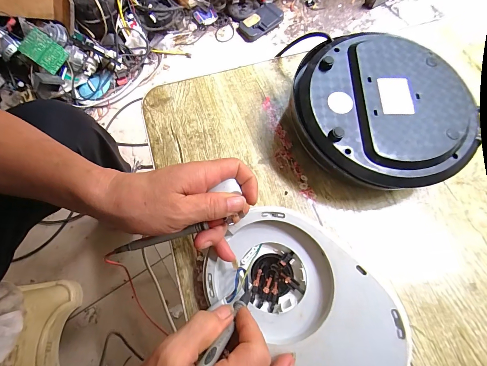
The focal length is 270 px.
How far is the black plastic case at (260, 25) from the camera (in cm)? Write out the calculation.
Opposite edges: (242, 37), (279, 8)
Physical size ≈ 18.8 cm
Apparent size = √((279 − 242)² + (37 − 8)²) = 47 px
Distance = focal length × physical size ÷ apparent size = 270 × 18.8 ÷ 47 = 108.0 cm
